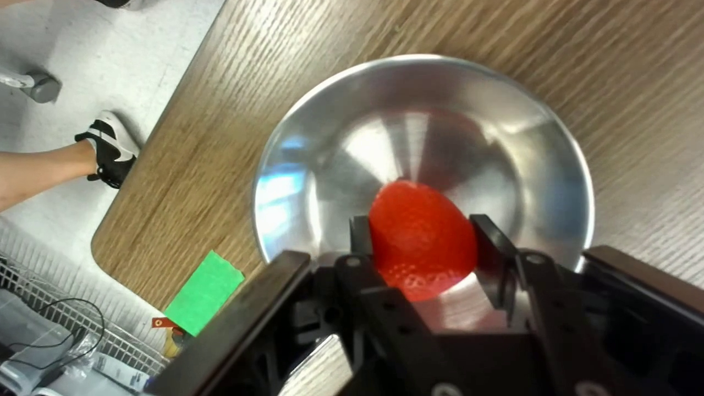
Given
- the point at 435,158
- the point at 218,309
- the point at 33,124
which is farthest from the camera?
the point at 33,124

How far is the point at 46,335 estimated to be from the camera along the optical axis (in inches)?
41.13

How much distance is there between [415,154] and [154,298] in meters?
0.176

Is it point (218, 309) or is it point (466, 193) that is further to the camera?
point (218, 309)

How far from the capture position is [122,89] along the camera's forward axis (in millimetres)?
941

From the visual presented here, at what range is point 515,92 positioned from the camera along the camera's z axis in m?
0.147

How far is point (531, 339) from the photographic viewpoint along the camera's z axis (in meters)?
0.095

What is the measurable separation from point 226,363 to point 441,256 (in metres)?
0.087

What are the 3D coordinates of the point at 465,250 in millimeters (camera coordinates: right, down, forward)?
(42, 19, 152)

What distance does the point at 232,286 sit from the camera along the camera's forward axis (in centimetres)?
22.7

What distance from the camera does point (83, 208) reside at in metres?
1.074

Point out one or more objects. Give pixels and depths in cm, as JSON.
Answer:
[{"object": "pan", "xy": [429, 88], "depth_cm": 16.1}, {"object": "green tape strip", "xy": [204, 291], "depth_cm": 23.2}]

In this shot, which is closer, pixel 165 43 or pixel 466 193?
pixel 466 193

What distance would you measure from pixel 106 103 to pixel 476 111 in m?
1.037

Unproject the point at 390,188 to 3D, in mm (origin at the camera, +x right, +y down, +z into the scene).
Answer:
(15, -5, 167)

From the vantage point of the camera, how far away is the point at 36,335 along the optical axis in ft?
3.394

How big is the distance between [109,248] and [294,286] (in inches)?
6.75

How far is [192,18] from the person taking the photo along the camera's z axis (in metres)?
0.853
